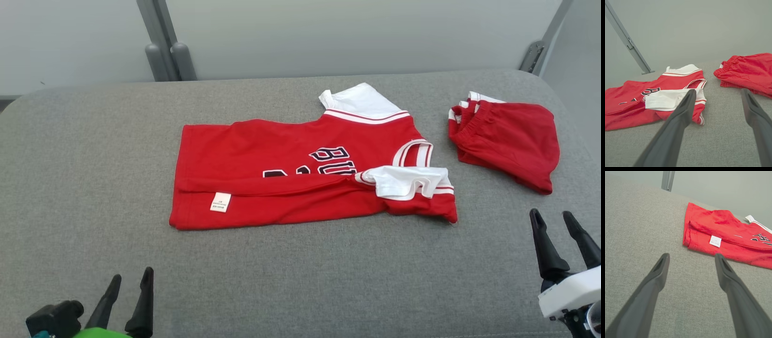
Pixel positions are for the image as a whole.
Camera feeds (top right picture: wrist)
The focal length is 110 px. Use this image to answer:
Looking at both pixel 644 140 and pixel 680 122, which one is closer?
pixel 680 122

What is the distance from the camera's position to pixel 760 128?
0.200 feet

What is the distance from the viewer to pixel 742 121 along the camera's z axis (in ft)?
0.678

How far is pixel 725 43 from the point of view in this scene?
677mm

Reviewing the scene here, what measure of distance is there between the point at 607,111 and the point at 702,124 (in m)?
0.283

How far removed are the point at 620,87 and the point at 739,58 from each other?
0.440 m

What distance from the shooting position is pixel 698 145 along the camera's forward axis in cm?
21.3

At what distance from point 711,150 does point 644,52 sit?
0.818 metres

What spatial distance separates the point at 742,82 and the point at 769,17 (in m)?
0.553

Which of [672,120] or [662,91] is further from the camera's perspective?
[662,91]

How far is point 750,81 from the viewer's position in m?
0.236

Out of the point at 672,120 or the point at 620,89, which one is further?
the point at 620,89

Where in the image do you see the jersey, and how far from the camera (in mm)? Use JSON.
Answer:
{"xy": [635, 101], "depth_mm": 330}

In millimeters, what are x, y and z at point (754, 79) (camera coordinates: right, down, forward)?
(151, -9, 238)

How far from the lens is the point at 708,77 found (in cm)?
34.9

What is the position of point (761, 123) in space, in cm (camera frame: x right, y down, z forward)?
(4.4, 2.5, 6.2)

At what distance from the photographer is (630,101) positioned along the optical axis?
0.376 meters

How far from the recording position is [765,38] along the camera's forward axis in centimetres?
60.0
